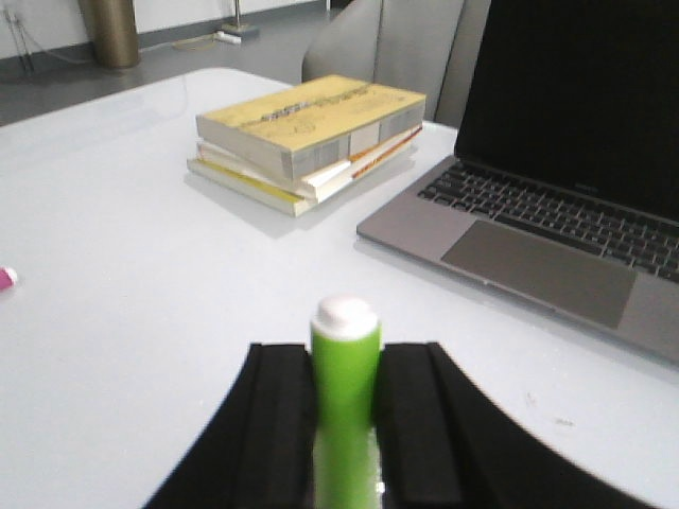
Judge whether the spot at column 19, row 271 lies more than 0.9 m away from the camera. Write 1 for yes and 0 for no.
0

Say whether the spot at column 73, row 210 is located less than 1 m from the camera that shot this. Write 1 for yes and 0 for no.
1

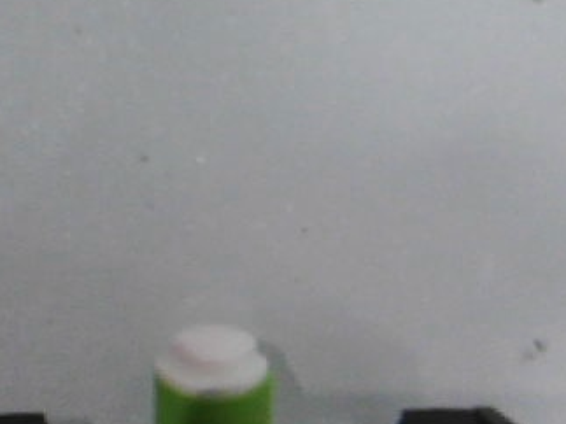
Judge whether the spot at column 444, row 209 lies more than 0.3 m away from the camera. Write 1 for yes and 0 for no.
0

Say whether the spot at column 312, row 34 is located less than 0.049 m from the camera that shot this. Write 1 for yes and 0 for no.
0

